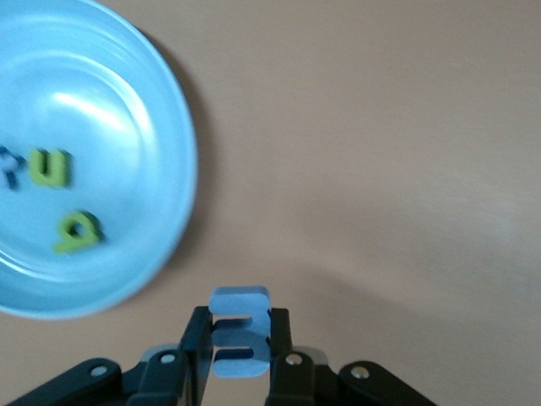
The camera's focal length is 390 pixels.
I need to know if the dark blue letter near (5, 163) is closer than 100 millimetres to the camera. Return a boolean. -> False
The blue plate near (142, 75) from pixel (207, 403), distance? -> About 223 millimetres
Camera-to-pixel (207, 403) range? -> About 267 millimetres
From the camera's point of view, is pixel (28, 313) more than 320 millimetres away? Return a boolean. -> False
